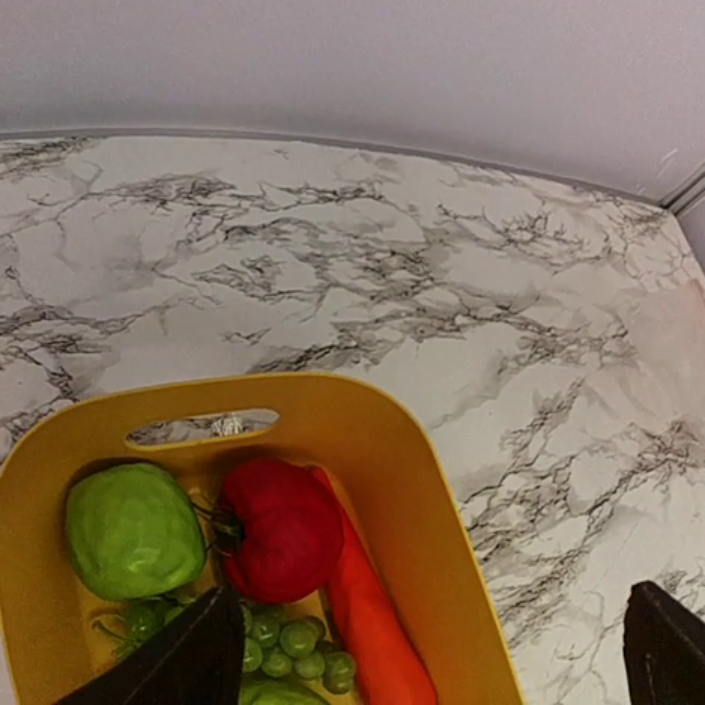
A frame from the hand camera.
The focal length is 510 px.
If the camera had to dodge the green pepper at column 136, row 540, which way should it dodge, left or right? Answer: right
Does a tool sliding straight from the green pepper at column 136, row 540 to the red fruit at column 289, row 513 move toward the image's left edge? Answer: no
